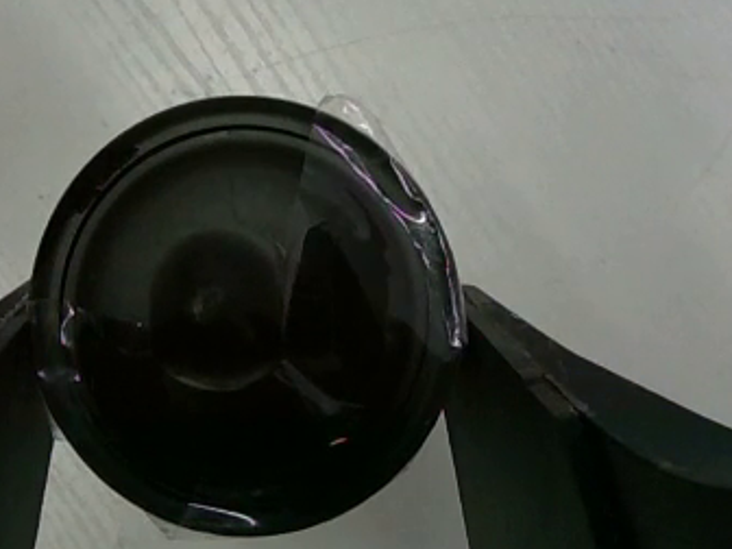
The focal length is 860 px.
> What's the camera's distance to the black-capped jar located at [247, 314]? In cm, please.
11.8
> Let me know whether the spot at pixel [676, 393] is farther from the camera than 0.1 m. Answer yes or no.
yes
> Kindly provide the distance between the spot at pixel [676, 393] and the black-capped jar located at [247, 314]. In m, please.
0.159
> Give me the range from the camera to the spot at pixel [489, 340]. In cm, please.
11.7
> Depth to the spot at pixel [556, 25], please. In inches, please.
9.4
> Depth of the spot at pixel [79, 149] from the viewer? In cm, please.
22.4
